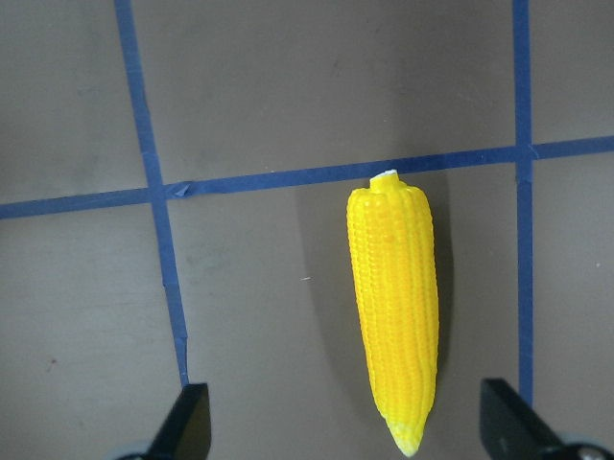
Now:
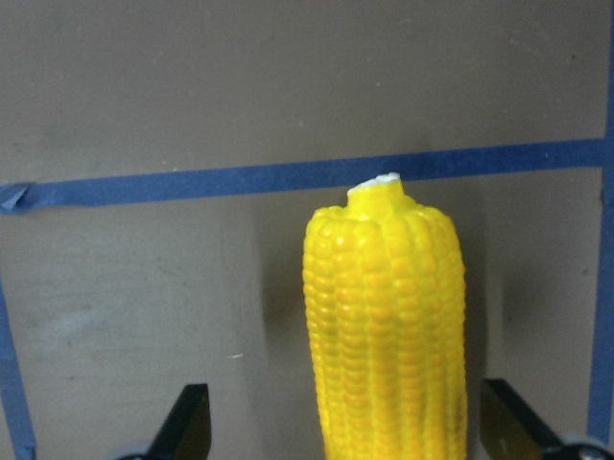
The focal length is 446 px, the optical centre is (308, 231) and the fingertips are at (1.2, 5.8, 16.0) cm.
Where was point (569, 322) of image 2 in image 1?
[501, 253]
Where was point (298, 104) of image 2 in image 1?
[340, 133]
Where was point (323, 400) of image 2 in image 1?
[359, 290]
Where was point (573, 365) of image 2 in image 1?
[506, 279]
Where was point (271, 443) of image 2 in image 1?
[327, 331]
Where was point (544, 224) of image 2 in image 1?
[483, 196]
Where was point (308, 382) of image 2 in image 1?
[348, 293]
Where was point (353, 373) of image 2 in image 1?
[375, 270]
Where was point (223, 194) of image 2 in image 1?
[299, 184]
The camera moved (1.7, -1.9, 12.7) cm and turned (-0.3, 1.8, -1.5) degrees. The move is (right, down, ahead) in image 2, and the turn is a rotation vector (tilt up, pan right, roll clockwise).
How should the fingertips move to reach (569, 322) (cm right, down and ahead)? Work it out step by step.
Match in image 1: (501, 253)
Lens distortion: small
Corrected for the turn = (501, 253) rotated by (0.3, -1.8, 1.5) degrees = (484, 255)
Shift in x = 484 - 569 = -85 px
Pixels from centre = 484 - 308 = 176 px
Depth = (focal length × move right - pixels from centre × move ahead) / shift = (446 × 1.7 - 176 × 12.7) / (-85) = (758.2 - 2235.2) / (-85) = -1477 / (-85) = 17.4 cm
Right of the camera = (x - centre x) × depth / focal length = (569 - 308) × 17.4 / 446 = 10.2 cm
Down from the camera = (y - centre y) × depth / focal length = (322 - 231) × 17.4 / 446 = 3.6 cm
From the fingertips = (right, down, depth) - fingertips = (10.2, 3.6, 17.4) - (1.2, 5.8, 16.0) = (9.0, -2.2, 1.4) cm
Between the fingers? no
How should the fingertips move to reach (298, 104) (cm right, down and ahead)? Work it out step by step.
Match in image 1: (340, 133)
Lens distortion: small
Corrected for the turn = (340, 133) rotated by (0.3, -1.8, 1.5) degrees = (329, 131)
Shift in x = 329 - 298 = 31 px
Pixels from centre = 329 - 308 = 21 px
Depth = (focal length × move right - pixels from centre × move ahead) / shift = (446 × 1.7 - 21 × 12.7) / 31 = (758.2 - 266.7) / 31 = 491.5 / 31 = 15.9 cm
Right of the camera = (x - centre x) × depth / focal length = (298 - 308) × 15.9 / 446 = -0.4 cm
Down from the camera = (y - centre y) × depth / focal length = (104 - 231) × 15.9 / 446 = -4.5 cm
From the fingertips = (right, down, depth) - fingertips = (-0.4, -4.5, 15.9) - (1.2, 5.8, 16.0) = (-1.6, -10.3, -0.1) cm
Between the fingers? no
